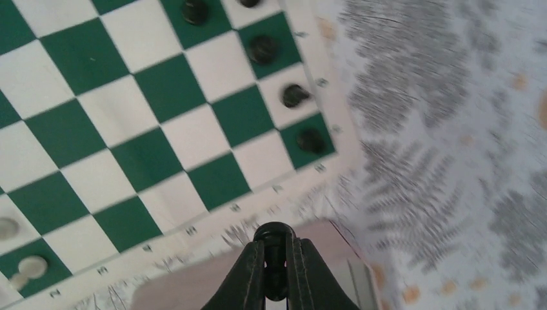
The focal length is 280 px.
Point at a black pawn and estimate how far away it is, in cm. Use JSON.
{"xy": [198, 15], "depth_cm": 17.4}
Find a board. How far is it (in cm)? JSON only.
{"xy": [151, 130], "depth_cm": 19.1}
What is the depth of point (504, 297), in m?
0.30
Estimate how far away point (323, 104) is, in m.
0.21
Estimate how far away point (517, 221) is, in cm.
27.9
